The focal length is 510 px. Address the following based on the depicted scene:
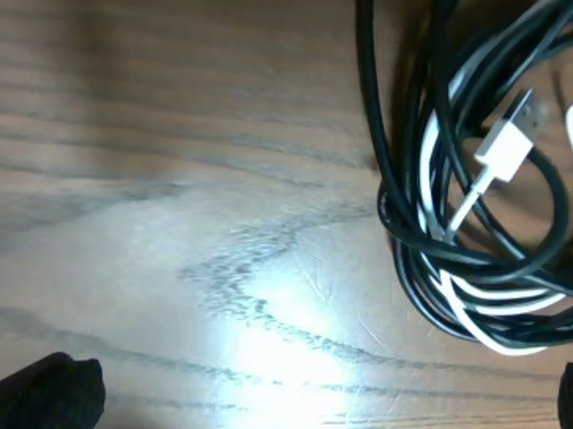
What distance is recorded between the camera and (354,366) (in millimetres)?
201

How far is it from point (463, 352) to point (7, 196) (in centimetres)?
17.5

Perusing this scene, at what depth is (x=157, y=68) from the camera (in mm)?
158

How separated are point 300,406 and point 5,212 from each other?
126 millimetres

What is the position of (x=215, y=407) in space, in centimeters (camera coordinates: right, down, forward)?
(-2.6, 7.4, 20.0)

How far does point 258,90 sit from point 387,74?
1.68 inches

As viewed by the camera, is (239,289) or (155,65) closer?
(155,65)

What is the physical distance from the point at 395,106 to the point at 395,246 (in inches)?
1.91

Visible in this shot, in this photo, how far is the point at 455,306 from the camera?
0.165 meters

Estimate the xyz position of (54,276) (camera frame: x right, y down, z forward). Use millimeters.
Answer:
(-76, 20, 177)

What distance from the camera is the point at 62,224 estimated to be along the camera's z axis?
17.1cm

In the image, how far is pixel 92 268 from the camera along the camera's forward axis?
17.7 cm

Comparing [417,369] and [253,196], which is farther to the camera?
[417,369]

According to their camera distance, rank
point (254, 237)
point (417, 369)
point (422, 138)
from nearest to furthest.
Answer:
1. point (422, 138)
2. point (254, 237)
3. point (417, 369)

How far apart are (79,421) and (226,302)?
3.36 inches

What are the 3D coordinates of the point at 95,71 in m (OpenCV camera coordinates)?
(-0.056, -0.043, 0.157)

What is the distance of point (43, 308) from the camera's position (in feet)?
0.590

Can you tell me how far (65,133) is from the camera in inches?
6.38

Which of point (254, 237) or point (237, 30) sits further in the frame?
point (254, 237)

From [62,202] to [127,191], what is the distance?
20 mm

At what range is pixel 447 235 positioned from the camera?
0.516ft

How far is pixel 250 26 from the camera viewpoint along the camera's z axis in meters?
0.157

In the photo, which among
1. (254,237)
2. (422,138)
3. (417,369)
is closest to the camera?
(422,138)
